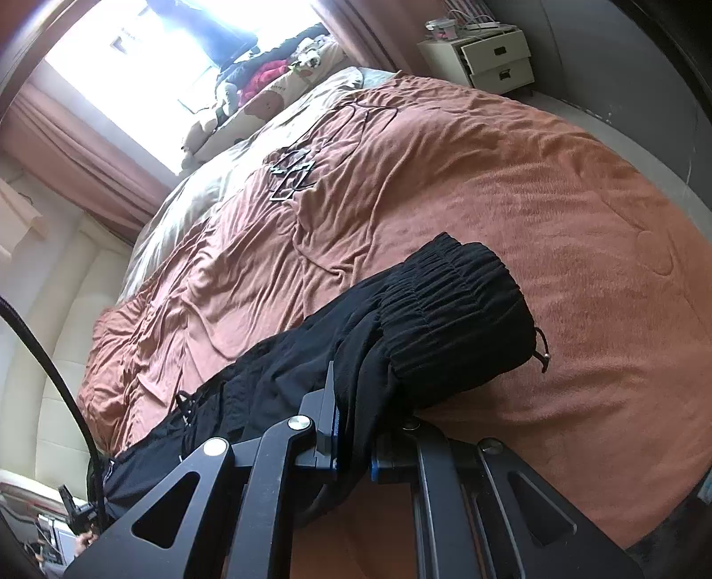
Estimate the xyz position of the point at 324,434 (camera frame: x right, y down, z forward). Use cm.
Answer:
(-0.8, 3.7, 7.5)

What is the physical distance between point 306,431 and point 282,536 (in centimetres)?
3.4

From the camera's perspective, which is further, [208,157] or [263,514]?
[208,157]

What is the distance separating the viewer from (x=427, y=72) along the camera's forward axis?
3.400 ft

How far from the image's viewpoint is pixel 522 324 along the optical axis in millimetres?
72

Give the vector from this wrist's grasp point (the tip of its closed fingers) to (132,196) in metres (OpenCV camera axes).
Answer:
(-1.224, -0.632, 1.000)

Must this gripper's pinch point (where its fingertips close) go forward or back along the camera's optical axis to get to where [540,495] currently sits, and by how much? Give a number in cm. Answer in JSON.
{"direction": "back", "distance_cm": 8.5}

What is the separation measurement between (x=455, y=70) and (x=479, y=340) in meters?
1.349

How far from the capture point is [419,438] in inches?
2.82

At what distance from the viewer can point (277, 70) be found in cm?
112.7

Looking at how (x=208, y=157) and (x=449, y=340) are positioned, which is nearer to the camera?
(x=449, y=340)

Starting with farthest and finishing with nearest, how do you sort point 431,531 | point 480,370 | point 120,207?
1. point 120,207
2. point 480,370
3. point 431,531

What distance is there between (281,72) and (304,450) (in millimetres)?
1729

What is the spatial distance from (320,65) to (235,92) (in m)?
0.517

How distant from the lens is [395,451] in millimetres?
72

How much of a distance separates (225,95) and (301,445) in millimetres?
1751

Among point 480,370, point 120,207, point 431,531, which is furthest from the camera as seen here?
point 120,207

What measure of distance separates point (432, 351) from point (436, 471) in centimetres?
3.5

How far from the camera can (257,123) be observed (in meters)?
1.216

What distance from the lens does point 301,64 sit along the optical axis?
1040 millimetres

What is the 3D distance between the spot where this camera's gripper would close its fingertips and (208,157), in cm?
164.0

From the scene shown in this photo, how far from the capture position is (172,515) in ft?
0.141

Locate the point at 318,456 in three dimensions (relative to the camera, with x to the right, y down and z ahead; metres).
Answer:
(-0.009, 0.041, 0.068)

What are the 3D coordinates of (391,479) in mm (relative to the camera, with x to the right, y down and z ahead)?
(11, 49, 68)

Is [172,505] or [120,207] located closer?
[172,505]

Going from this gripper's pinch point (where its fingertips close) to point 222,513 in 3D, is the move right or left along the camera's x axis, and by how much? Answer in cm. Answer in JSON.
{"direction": "left", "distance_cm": 3.2}

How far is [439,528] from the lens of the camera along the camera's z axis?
4.1 centimetres
